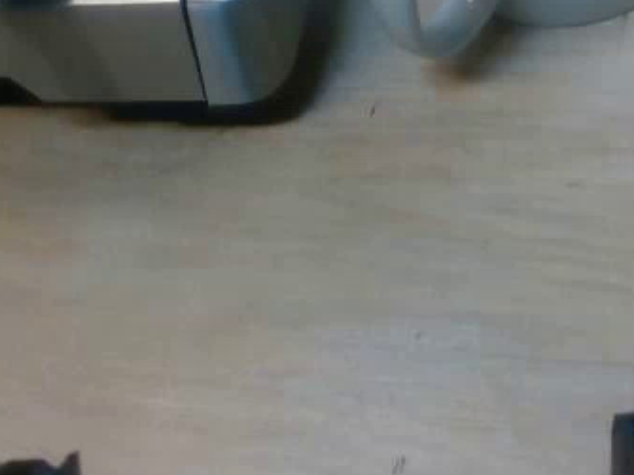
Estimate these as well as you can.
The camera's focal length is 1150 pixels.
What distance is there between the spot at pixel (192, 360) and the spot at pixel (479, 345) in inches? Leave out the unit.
3
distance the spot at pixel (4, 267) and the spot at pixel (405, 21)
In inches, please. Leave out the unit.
6
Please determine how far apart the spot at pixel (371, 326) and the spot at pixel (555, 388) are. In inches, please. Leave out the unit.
2
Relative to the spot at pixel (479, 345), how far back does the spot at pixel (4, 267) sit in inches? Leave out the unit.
2
